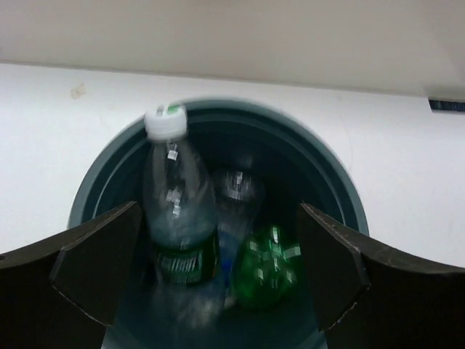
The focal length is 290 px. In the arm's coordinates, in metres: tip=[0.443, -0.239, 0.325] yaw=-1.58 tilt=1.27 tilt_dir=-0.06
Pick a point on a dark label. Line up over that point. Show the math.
Dark label: at (189, 267)
Going straight down, the gripper lands at: (200, 243)
Error right in the image ≈ -0.008 m
Error up in the image ≈ -0.019 m
Image right, in the arm's axes = (cos(yaw), sin(yaw)) = (cos(-1.58), sin(-1.58)) = (-0.009, -1.000)
Image up, in the arm's axes = (-sin(yaw), cos(yaw)) = (1.000, -0.009)
Move = error right × image right + error up × image up = -0.008 × (-0.009, -1.000) + (-0.019) × (1.000, -0.009) = (-0.019, 0.008) m
Goal = tip + move = (0.443, -0.239) + (-0.019, 0.008) = (0.424, -0.231) m
Distance to move = √((-0.019)² + 0.008²) = 0.021 m
Already lined up (within 0.02 m)? 0.021 ≥ 0.02, so no
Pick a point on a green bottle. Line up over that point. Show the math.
Green bottle: at (264, 274)
Going straight down, the gripper lands at: (200, 243)
Error right in the image ≈ 0.066 m
Error up in the image ≈ -0.023 m
Image right, in the arm's axes = (cos(yaw), sin(yaw)) = (cos(-1.58), sin(-1.58)) = (-0.009, -1.000)
Image up, in the arm's axes = (-sin(yaw), cos(yaw)) = (1.000, -0.009)
Move = error right × image right + error up × image up = 0.066 × (-0.009, -1.000) + (-0.023) × (1.000, -0.009) = (-0.024, -0.066) m
Goal = tip + move = (0.443, -0.239) + (-0.024, -0.066) = (0.419, -0.305) m
Distance to move = √((-0.024)² + (-0.066)²) = 0.070 m
Already lined up (within 0.02 m)? 0.070 ≥ 0.02, so no
